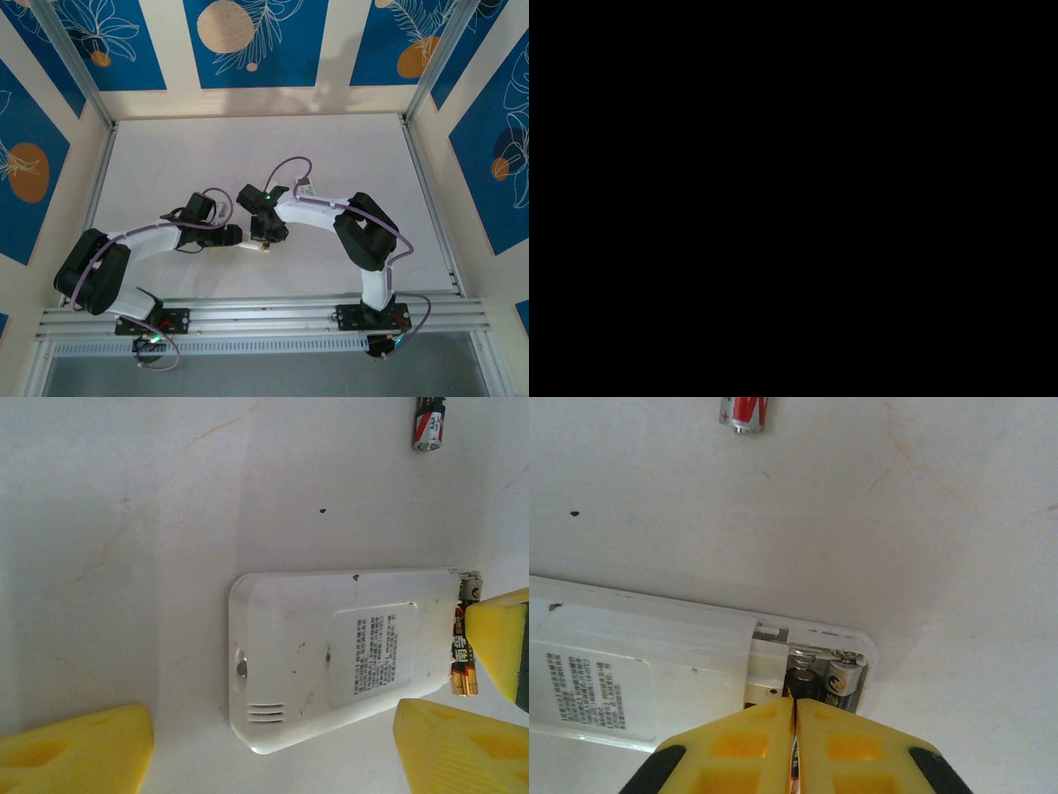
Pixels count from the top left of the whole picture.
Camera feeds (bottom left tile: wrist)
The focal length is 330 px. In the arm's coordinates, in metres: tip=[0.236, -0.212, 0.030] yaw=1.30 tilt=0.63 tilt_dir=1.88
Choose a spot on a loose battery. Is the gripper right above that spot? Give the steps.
Loose battery: pixel (429, 424)
Where the gripper would land: (269, 715)
Gap right in the picture ≈ 0.078 m
Gap up in the picture ≈ 0.095 m
Picture right, in the arm's axes = (cos(yaw), sin(yaw)) = (cos(1.30), sin(1.30)) = (0.267, 0.964)
Picture up, in the arm's axes = (-sin(yaw), cos(yaw)) = (-0.964, 0.267)
Move = gap right × picture right + gap up × picture up = 0.078 × (0.267, 0.964) + 0.095 × (-0.964, 0.267) = (-0.071, 0.101) m
New position = tip + move = (0.236, -0.212) + (-0.071, 0.101) = (0.165, -0.111) m
Length of the move = √((-0.071)² + 0.101²) = 0.123 m
Lined up (within 0.02 m)? 0.123 ≥ 0.02, so no
